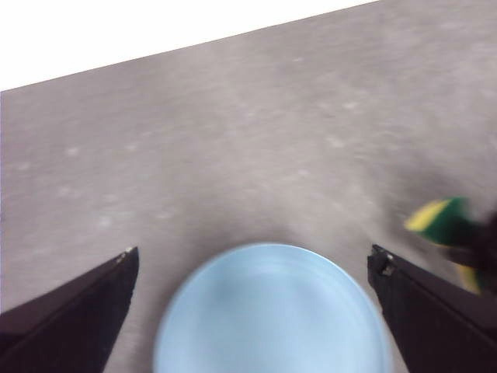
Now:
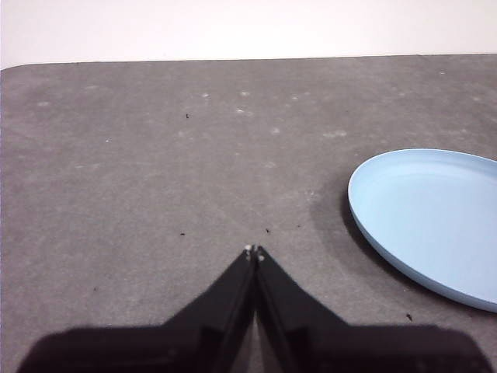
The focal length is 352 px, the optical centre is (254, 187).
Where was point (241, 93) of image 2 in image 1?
[68, 151]
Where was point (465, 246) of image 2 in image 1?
out of view
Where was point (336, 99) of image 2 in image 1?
[178, 140]
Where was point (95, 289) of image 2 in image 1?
out of view
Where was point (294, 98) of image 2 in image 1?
[131, 147]
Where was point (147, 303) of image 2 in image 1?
out of view
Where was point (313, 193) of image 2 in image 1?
[134, 332]
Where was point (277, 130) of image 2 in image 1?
[106, 220]
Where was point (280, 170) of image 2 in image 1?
hidden
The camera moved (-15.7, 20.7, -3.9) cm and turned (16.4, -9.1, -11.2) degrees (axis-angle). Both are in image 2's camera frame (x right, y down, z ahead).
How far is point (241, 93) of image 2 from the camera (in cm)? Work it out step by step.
Match in image 1: (68, 151)
Lens distortion: small
Without the rotation = (68, 151) rotated by (-16.4, 9.1, 11.2) degrees = (135, 223)
Shift in y = 223 - 93 = 130 px
Pixels from centre = 223 - 187 = 36 px
Depth = (focal length * move down - pixels from centre * move ahead) / shift = (352 * 20.7 - 36 * (-3.9)) / 130 = (7286.4 - (-140.4)) / 130 = 7426.8 / 130 = 57.1 cm
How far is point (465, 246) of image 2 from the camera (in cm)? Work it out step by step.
Match in image 1: out of view, so can't triangulate
Depth ~ 28.6 cm
